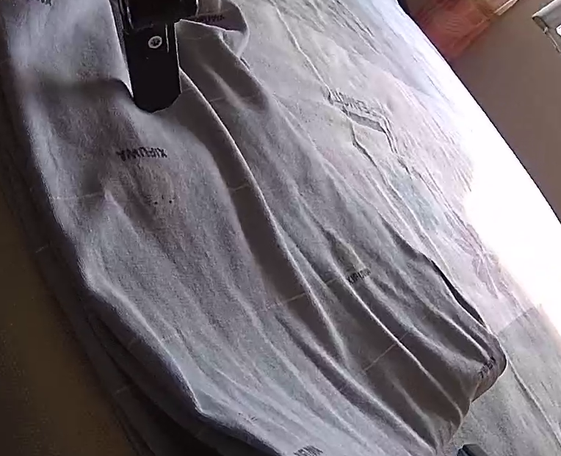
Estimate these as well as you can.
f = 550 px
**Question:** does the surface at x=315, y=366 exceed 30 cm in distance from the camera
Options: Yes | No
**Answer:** No

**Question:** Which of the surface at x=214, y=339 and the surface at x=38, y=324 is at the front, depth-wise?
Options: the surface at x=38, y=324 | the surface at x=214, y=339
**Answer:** the surface at x=38, y=324

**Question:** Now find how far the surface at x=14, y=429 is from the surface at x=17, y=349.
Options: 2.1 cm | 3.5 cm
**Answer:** 2.1 cm

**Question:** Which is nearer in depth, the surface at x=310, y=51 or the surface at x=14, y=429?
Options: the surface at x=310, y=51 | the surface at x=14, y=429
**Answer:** the surface at x=14, y=429

